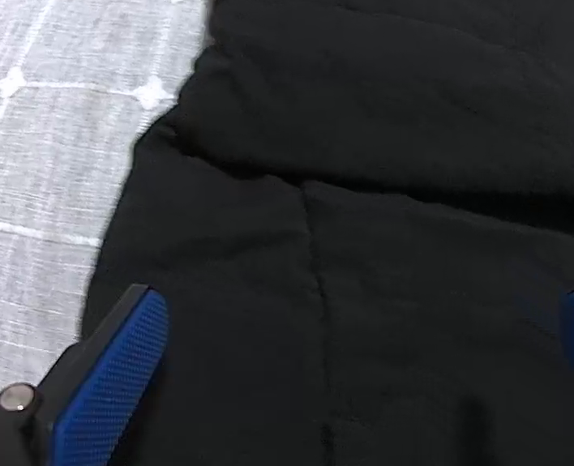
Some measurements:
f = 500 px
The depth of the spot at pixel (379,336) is 136 millimeters.
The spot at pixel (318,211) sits 152 millimeters from the camera.
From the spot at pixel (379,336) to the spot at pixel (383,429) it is 27 millimeters.
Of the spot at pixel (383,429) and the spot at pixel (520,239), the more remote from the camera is the spot at pixel (520,239).
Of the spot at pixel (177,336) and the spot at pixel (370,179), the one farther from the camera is the spot at pixel (370,179).
